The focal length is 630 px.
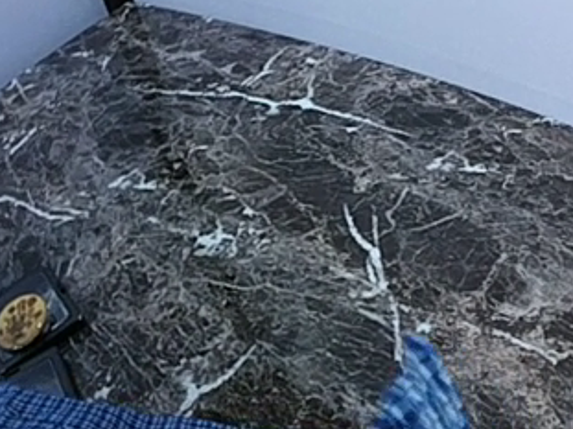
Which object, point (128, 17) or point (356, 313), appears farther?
point (128, 17)

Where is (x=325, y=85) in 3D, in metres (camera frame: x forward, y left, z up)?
(0.545, -0.034, 0.113)

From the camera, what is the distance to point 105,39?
0.696 m

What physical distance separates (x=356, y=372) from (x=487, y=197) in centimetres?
16.1

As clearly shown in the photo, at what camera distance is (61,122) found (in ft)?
1.927

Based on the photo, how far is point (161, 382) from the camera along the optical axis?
1.183 ft

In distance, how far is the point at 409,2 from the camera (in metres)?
0.506

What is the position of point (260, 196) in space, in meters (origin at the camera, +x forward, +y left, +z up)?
(0.459, 0.019, 0.013)

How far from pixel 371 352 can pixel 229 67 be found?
1.137ft

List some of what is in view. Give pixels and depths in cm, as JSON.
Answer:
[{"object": "small black tray", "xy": [23, 321], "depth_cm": 39.3}, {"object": "table", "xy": [304, 190], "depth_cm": 45.5}]

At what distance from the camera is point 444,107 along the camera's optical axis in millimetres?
498

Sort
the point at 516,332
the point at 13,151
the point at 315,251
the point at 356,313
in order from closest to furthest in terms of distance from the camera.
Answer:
the point at 516,332 < the point at 356,313 < the point at 315,251 < the point at 13,151

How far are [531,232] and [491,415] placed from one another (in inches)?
5.32

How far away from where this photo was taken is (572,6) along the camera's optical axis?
0.408 m

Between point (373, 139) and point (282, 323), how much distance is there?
177 millimetres

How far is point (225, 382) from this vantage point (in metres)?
0.353

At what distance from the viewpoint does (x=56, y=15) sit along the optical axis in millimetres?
719

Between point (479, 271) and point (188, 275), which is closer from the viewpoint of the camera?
point (479, 271)
